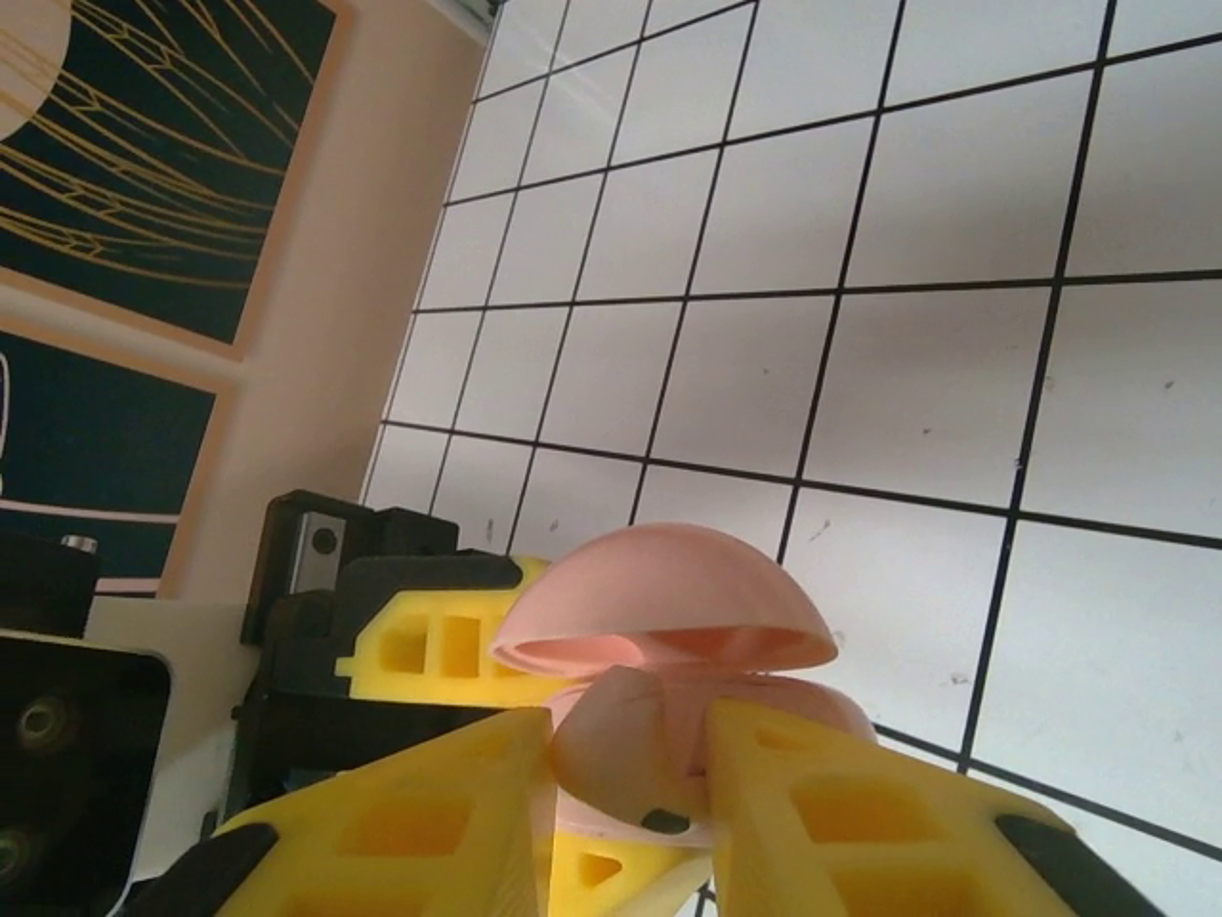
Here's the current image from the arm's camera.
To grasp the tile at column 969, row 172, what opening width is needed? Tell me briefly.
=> I'd say 3.6 inches.
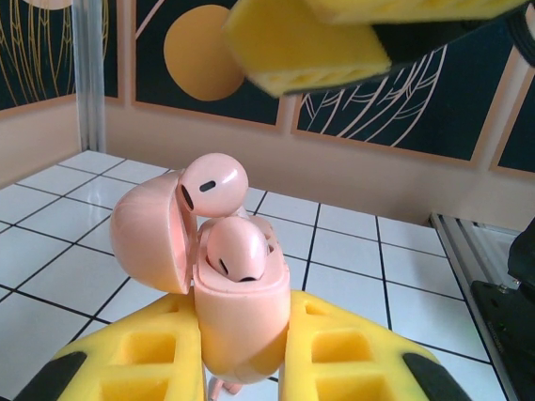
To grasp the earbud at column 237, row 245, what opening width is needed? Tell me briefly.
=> I'd say 0.5 inches.
